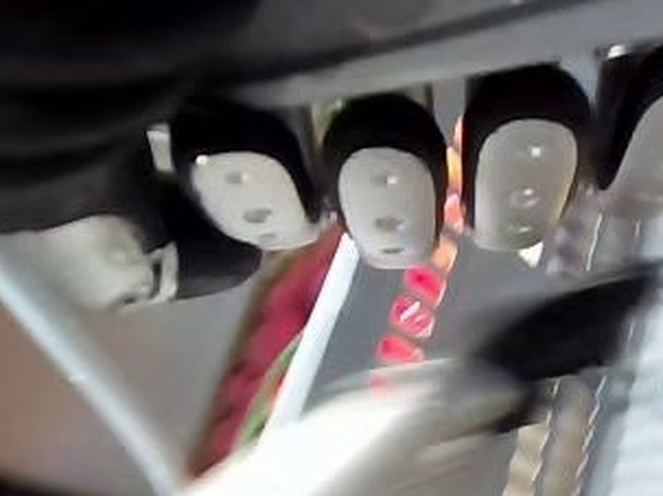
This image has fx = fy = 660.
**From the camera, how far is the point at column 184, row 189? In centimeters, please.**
9.3

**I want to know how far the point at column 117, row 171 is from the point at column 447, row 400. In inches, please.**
4.0

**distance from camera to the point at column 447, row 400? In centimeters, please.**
15.4

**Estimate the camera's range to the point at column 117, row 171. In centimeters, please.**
7.9

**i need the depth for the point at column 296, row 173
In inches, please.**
3.5

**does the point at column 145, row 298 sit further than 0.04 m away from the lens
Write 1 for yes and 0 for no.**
1

